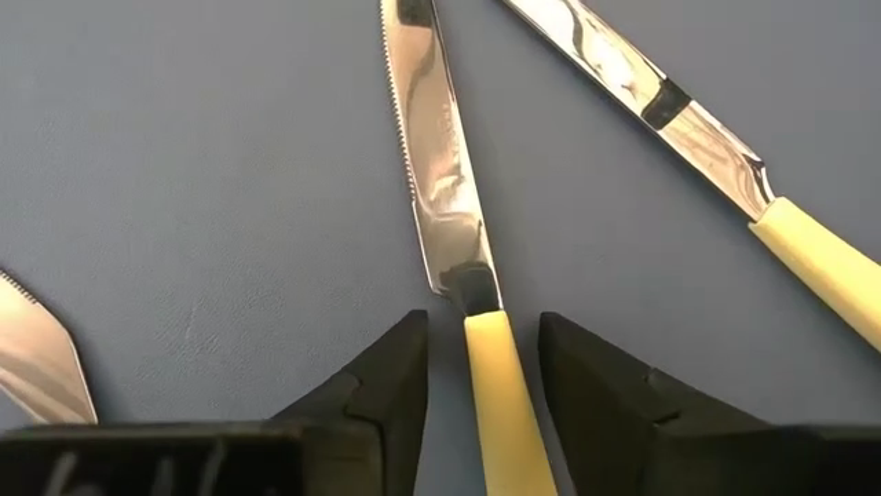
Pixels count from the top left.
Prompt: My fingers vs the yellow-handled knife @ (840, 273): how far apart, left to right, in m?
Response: Right by 0.072 metres

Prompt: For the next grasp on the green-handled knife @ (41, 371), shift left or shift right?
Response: Left

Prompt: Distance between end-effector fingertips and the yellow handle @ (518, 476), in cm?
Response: 3.4 centimetres

